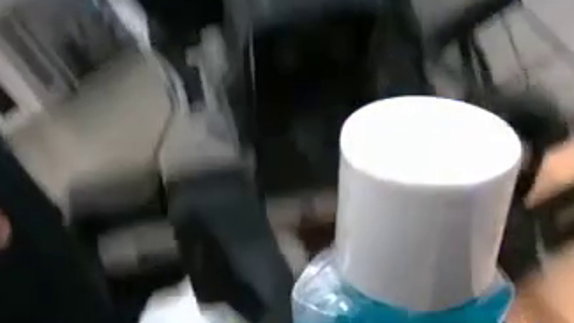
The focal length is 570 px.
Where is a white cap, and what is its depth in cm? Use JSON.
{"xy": [431, 150], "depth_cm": 6.8}
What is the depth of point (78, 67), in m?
4.869
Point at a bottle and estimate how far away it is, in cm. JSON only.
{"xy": [403, 293], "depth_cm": 7.3}
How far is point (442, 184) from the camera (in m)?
0.063
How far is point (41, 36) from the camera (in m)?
4.687
